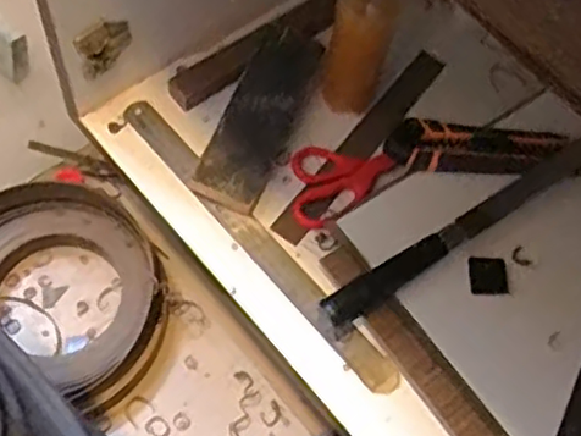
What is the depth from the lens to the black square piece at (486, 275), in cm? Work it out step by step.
Opposite edges: (468, 275), (507, 275)
Actual size across the line of sight ≈ 3.0 cm
Size in the image = 507 − 468 = 39 px
Focal length ≈ 770 px
Distance from the camera = focal length × actual size / size in the image = 770 × 3.0 / 39 = 59.2 cm
